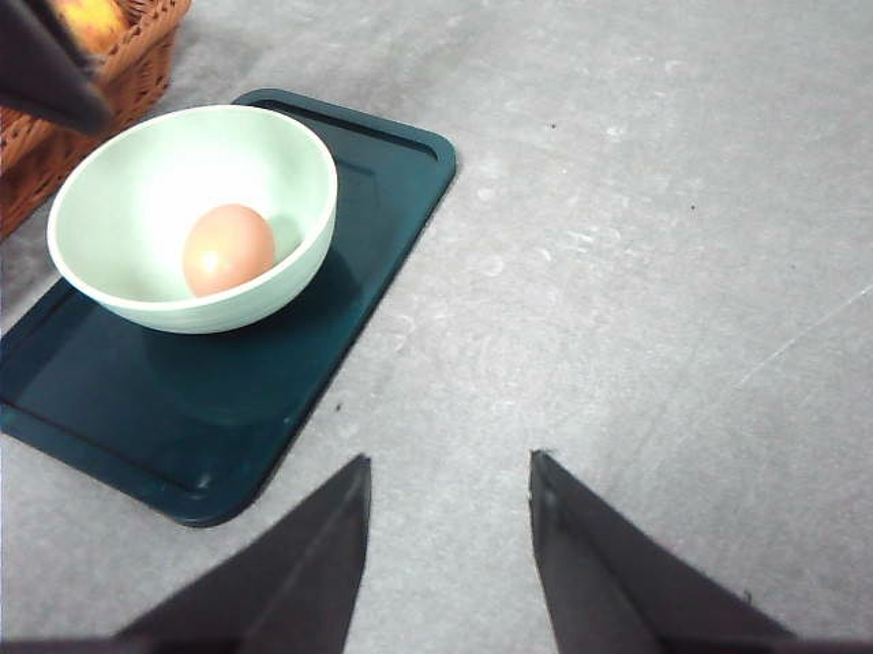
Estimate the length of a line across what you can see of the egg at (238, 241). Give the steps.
True size ≈ 4.5 cm
Opposite edges: (183, 261), (271, 231)
Size in pixels = √((271 - 183)² + (261 - 231)²) = 93 px
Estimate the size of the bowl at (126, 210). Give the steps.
True size ≈ 13.1 cm
Opposite edges: (49, 219), (334, 219)
Size in pixels = 334 - 49 = 285 px
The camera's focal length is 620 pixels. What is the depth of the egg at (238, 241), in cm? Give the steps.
Distance = focal length · true size / size in pixels = 620 · 4.5 / 93 = 30.0 cm
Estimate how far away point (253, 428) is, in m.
0.289
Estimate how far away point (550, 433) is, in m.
0.291
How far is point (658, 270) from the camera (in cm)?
34.3
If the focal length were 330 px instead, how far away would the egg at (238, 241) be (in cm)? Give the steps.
Distance = focal length · true size / size in pixels = 330 · 4.5 / 93 = 16.0 cm
